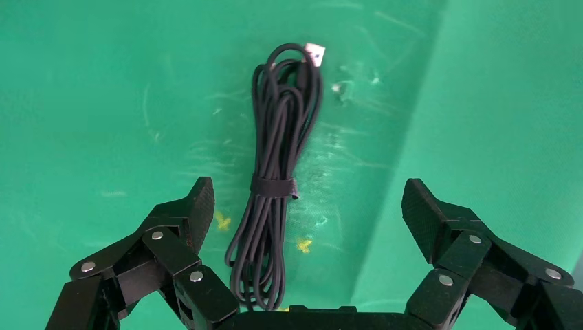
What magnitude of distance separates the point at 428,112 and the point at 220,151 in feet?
0.490

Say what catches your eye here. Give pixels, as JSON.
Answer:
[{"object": "data cable", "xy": [276, 185]}]

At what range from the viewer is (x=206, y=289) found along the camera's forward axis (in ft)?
0.266

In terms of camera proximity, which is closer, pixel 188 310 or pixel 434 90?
pixel 188 310

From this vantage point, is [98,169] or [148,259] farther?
[98,169]

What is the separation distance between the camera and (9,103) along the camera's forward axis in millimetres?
215

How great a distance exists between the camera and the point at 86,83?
21.2 cm

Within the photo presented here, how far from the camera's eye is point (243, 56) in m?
0.206

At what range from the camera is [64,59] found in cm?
21.0

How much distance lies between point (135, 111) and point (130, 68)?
0.030m

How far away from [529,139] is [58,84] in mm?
337

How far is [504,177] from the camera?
0.695 ft

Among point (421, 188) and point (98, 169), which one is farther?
point (98, 169)

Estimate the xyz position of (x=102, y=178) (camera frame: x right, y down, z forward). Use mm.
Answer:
(-142, 7, 222)

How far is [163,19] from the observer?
20.4cm

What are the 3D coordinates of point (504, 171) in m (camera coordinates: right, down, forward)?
(0.151, 0.002, 0.211)

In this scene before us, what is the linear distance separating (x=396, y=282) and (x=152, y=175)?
0.654 feet

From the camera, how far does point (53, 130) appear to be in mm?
217
